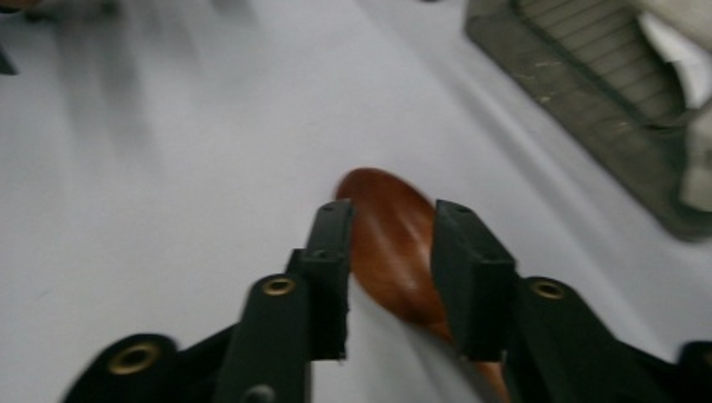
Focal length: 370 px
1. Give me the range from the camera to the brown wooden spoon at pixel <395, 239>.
~113 millimeters.
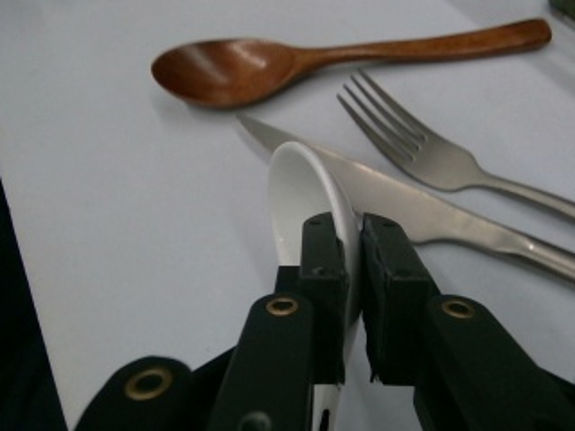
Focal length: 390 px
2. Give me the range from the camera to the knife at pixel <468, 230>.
~138 millimeters.
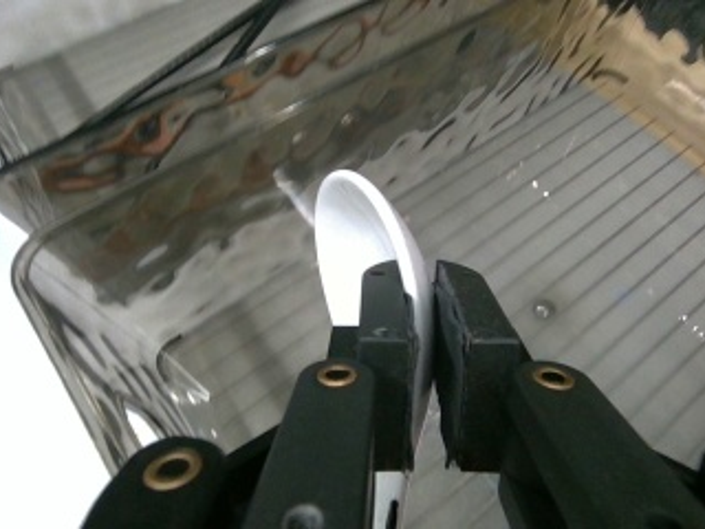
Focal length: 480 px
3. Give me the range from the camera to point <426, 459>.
~158 millimeters.
